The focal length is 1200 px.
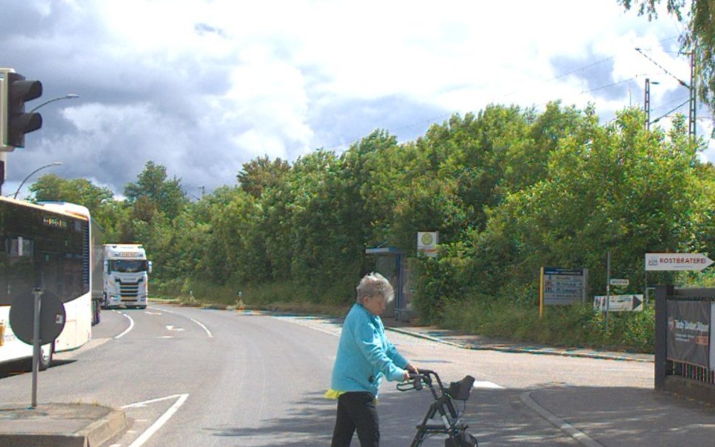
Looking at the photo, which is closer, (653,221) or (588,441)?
(588,441)

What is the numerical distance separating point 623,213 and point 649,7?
2099 cm

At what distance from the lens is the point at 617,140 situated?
34.8 metres

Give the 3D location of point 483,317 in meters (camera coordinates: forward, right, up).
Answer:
(39.83, 4.21, -2.98)

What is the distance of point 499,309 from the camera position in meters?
39.0

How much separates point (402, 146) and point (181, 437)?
166 ft

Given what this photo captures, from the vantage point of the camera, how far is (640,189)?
35200mm

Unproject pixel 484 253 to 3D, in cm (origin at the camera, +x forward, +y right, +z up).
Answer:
(4331, 460, -105)

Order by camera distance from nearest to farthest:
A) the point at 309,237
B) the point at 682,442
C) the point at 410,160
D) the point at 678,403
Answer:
the point at 682,442, the point at 678,403, the point at 410,160, the point at 309,237

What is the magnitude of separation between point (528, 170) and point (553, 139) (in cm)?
138

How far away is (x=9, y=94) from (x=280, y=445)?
12.7 feet

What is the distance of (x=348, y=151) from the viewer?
2583 inches

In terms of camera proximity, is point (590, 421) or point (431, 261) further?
point (431, 261)

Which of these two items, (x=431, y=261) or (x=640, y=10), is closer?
(x=640, y=10)

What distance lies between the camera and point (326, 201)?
209ft

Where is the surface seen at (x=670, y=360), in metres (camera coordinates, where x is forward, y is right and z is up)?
(16.79, 4.45, -1.85)

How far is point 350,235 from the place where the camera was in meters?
62.2

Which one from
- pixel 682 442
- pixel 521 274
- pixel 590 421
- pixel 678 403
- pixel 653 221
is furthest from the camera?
pixel 521 274

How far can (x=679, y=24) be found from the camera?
19234mm

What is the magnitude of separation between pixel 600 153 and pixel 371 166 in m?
26.9

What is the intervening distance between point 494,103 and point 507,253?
12.8 metres

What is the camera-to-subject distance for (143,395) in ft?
54.5

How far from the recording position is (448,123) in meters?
57.2
